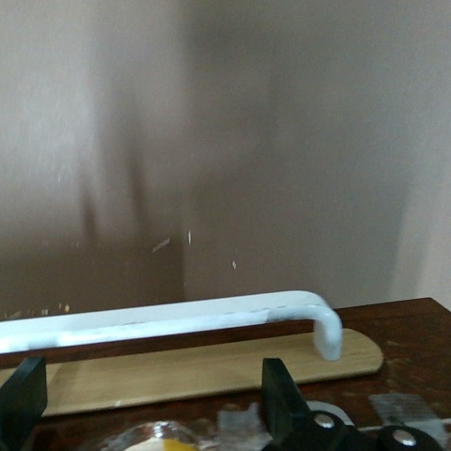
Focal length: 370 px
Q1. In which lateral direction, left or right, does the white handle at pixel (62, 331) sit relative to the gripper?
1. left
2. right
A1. 1

